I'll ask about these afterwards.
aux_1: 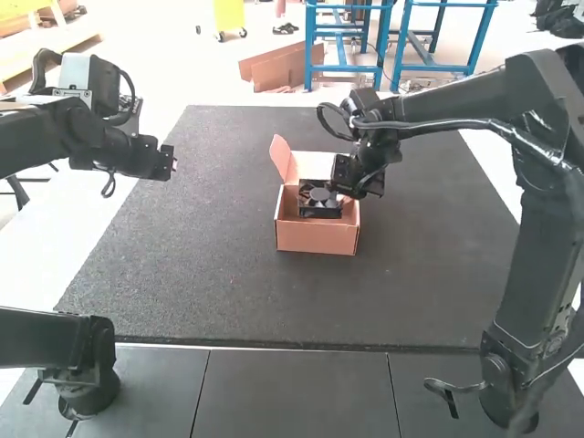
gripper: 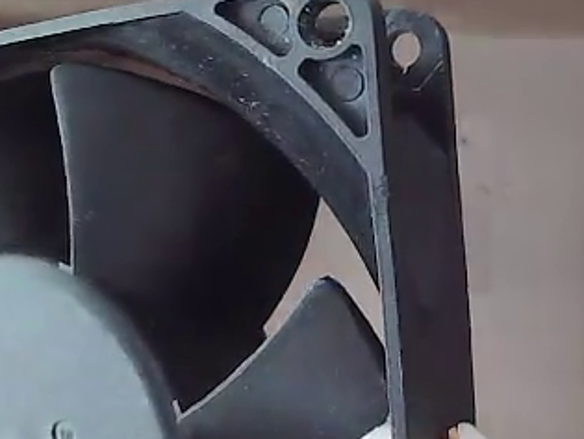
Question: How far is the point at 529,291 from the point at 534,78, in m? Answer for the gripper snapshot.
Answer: Roughly 0.046 meters.

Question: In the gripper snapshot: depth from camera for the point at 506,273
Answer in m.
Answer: Roughly 0.215 meters.

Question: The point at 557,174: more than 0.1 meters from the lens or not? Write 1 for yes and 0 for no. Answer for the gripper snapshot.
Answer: 1

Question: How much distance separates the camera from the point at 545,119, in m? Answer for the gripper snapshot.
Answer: Roughly 0.210 meters.

